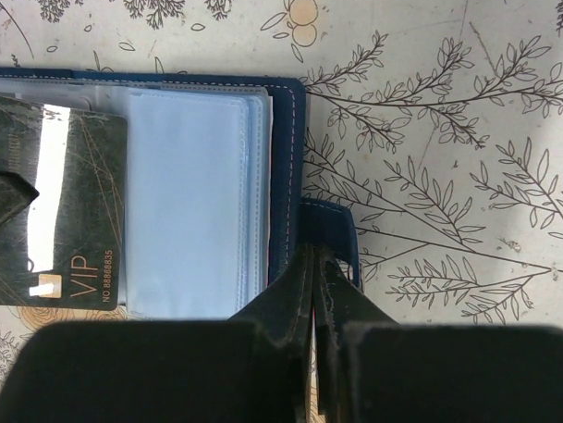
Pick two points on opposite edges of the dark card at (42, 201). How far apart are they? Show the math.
Physical size ≈ 8.1 cm
Endpoints: (38, 305), (47, 105)
Apparent size = √((47 - 38)² + (305 - 105)²) = 200 px
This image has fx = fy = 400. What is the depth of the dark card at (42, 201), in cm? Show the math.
Depth = focal length · physical size / apparent size = 400 · 8.1 / 200 = 16.2 cm
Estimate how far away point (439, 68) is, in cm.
12.6
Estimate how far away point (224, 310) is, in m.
0.152
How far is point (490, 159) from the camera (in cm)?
12.8
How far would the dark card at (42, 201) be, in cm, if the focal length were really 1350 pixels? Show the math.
Depth = focal length · physical size / apparent size = 1350 · 8.1 / 200 = 54.7 cm
